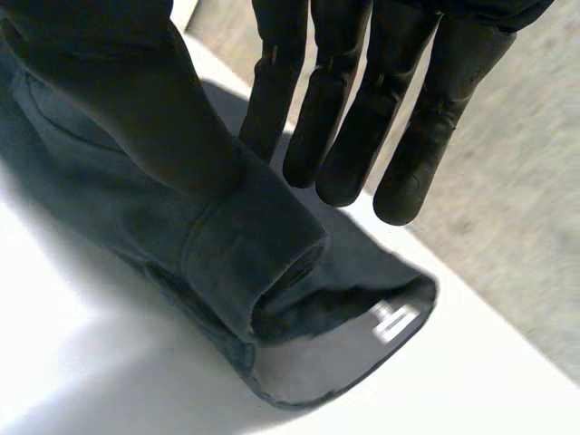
Q: What's the depth of the surface at (471, 266) in this frame?
A: 0.607 m
Q: What's the depth of the surface at (194, 64) in this frame?
A: 0.693 m
Q: What's the depth of the surface at (531, 304) in this frame?
A: 0.568 m
